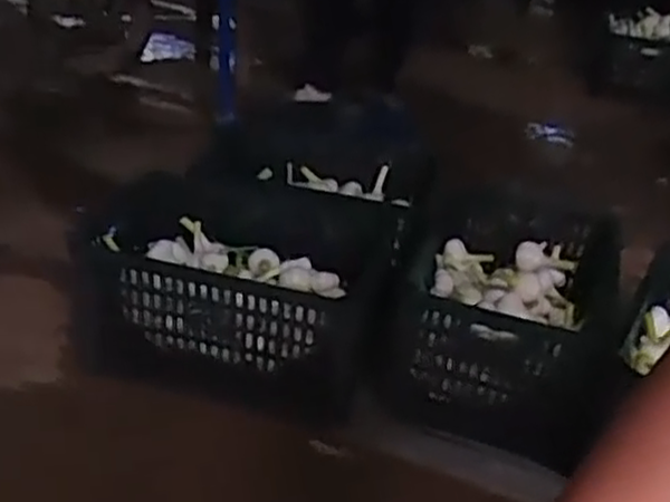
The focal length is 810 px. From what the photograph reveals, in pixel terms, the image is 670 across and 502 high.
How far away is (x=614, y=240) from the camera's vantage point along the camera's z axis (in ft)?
4.706

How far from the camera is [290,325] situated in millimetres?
1152

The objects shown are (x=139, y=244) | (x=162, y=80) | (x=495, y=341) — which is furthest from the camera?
(x=162, y=80)

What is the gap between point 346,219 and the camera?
1.396 m

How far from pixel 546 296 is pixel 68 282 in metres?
0.832

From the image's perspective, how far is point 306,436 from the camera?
1.167 meters

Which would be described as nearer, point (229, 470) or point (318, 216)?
point (229, 470)

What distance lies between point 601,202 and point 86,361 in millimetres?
1416

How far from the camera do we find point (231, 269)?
4.370 ft

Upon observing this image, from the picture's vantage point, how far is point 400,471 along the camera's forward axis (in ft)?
3.652

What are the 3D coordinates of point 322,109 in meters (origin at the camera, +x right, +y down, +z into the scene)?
(-0.038, -0.399, 2.305)

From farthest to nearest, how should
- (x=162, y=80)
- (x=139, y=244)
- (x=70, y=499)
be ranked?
(x=162, y=80) → (x=139, y=244) → (x=70, y=499)

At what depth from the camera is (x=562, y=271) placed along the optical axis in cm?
141.5

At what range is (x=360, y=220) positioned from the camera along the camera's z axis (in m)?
1.404

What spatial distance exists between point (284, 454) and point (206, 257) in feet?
1.167

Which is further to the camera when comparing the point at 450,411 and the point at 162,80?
the point at 162,80

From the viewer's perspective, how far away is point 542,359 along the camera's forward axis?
114.6 centimetres

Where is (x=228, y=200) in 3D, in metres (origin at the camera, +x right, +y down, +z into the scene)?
(-0.185, -0.087, 1.397)

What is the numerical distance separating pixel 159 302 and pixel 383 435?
37.9 cm

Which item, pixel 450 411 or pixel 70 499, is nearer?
pixel 70 499

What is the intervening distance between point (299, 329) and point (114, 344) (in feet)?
0.994

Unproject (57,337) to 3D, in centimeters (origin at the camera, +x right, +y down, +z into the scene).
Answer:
(-44.3, 13.9, 127.7)

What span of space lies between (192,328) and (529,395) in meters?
0.494
